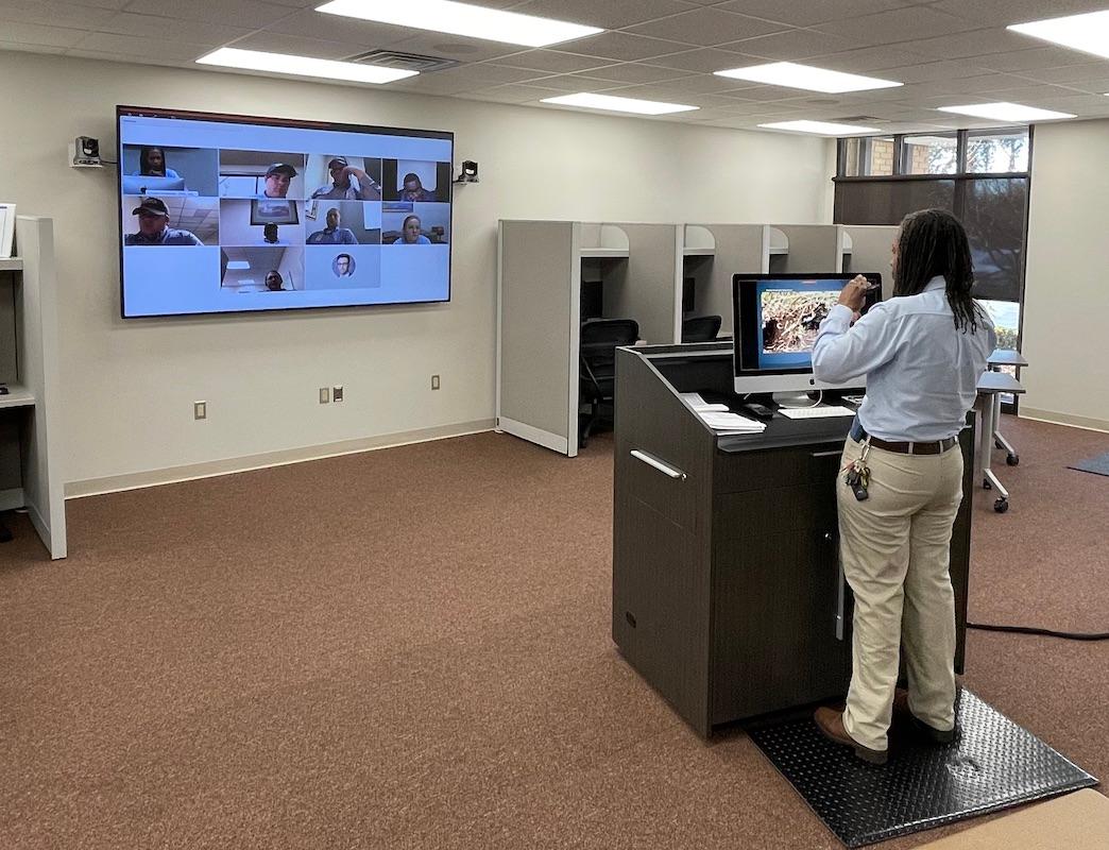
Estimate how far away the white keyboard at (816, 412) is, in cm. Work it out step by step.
Endpoints: (777, 413), (851, 410)
Actual span: about 22.0 cm
Apparent span = sqrt((851 - 777)^2 + (413 - 410)^2) = 74 px
Focal length: about 990 px
Depth = focal length * actual span / apparent span = 990 * 22.0 / 74 = 294.3 cm
